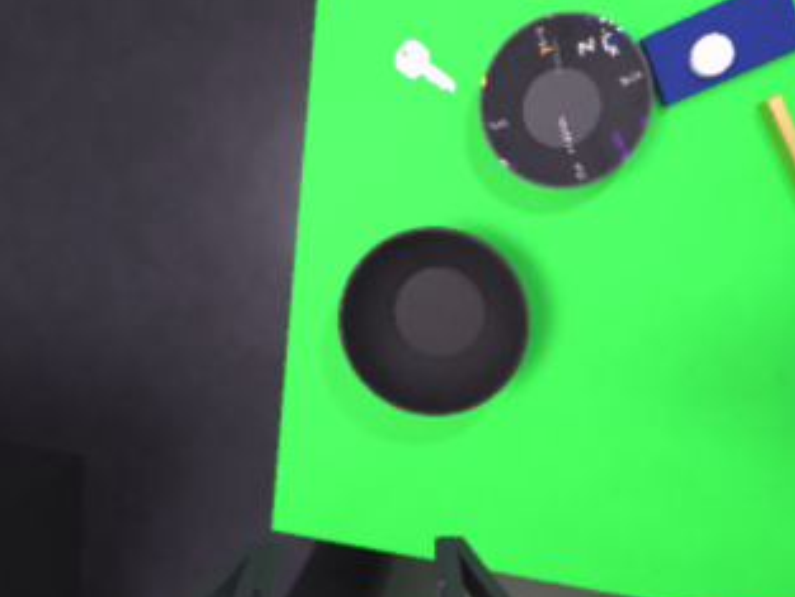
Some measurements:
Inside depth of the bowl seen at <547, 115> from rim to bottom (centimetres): 2.6 centimetres
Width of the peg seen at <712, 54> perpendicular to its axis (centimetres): 2.2 centimetres
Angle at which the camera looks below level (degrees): 77 deg
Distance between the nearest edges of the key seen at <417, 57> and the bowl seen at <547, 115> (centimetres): 3.2 centimetres
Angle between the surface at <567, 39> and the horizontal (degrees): 46 deg
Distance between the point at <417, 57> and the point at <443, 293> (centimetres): 15.4 centimetres
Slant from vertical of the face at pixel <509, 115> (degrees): 46 deg
